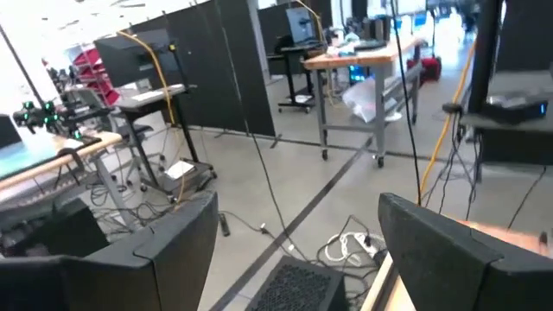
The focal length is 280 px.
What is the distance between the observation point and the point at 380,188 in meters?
2.307

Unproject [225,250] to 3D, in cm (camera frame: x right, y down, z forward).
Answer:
(-37.8, 65.4, 199.8)

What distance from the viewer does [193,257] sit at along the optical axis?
80 mm

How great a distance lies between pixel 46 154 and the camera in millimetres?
1695

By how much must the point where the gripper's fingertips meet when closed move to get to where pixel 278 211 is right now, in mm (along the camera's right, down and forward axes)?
(-11, 411, 2184)

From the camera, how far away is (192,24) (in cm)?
350.0

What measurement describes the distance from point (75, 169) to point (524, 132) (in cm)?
229.4

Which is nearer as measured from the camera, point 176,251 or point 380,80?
point 176,251

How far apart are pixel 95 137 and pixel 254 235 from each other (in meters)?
1.307

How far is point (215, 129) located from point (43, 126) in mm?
2455

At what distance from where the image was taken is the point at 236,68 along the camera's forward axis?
11.384 feet

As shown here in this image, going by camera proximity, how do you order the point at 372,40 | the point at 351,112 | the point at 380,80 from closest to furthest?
1. the point at 380,80
2. the point at 372,40
3. the point at 351,112

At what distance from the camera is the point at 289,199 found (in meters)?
2.417

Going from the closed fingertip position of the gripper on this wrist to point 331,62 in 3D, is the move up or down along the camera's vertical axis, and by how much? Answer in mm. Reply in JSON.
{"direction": "up", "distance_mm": 815}

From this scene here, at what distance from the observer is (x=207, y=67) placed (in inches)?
146.30

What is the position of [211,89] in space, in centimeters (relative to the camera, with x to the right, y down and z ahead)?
(-94.0, -96.2, 389.4)

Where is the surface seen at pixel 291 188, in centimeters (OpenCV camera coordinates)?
(11.7, 27.6, 256.6)

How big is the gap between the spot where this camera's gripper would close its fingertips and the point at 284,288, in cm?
93.3

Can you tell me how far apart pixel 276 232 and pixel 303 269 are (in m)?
1.093

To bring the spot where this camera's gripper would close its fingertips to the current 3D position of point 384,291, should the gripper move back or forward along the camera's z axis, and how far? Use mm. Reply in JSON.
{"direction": "forward", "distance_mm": 539}

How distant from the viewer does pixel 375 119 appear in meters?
2.448

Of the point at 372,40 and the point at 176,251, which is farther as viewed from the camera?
the point at 372,40

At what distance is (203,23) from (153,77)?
1.355 m

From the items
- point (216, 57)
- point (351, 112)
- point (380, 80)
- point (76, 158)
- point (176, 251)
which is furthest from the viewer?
point (216, 57)

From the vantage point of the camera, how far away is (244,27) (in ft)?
10.204

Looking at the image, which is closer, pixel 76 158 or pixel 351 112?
pixel 76 158

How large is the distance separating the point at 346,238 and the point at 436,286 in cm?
190.2
